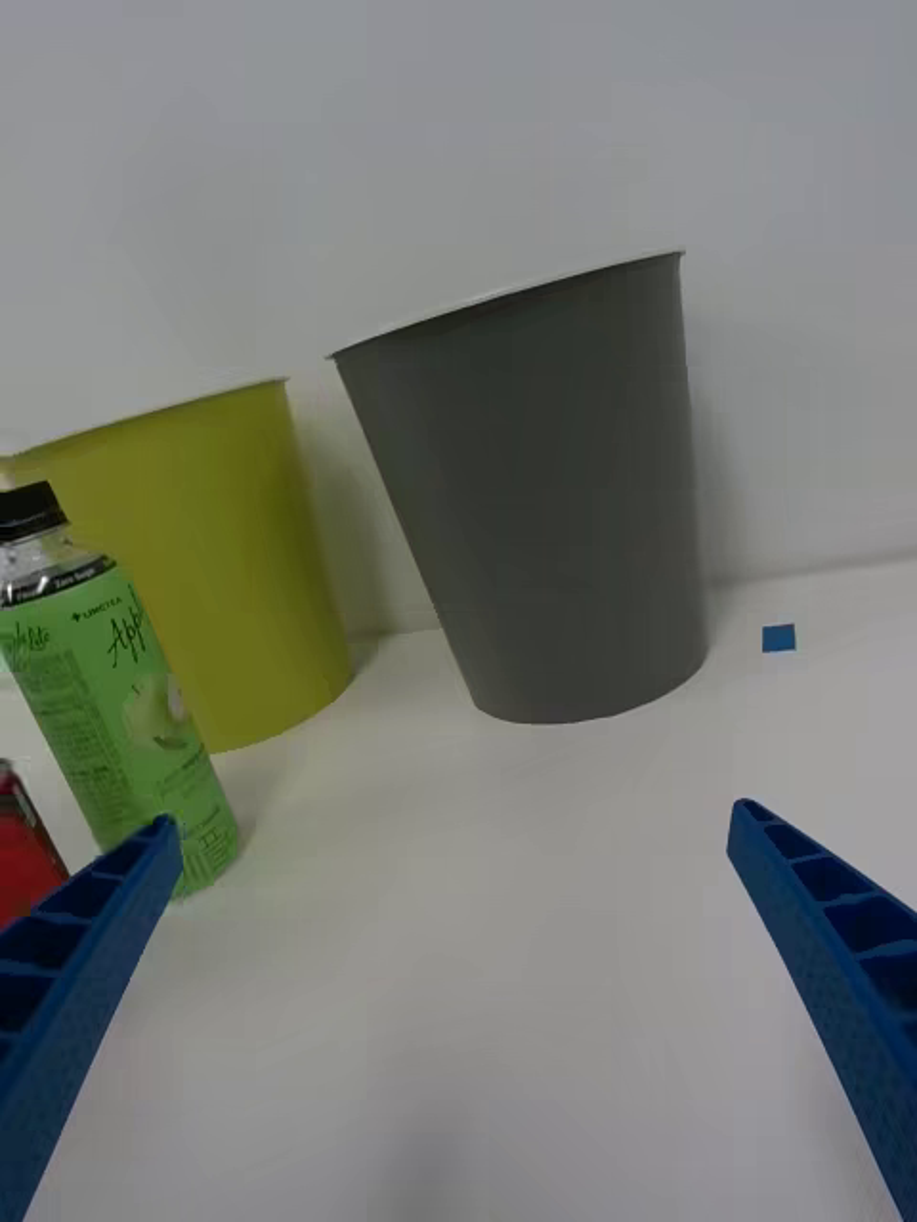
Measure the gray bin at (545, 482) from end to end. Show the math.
Actual size ≈ 22.7 cm
Endpoints: (502, 296), (638, 704)
Apparent size = √((638 − 502)² + (704 − 296)²) = 430 px
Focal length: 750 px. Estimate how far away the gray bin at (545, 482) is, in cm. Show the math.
Distance = focal length × actual size ÷ apparent size = 750 × 22.7 ÷ 430 = 39.6 cm
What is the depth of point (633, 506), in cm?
38.5
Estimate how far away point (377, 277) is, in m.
0.55
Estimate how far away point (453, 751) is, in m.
0.43
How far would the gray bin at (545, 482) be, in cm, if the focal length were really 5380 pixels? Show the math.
Distance = focal length × actual size ÷ apparent size = 5380 × 22.7 ÷ 430 = 284.0 cm
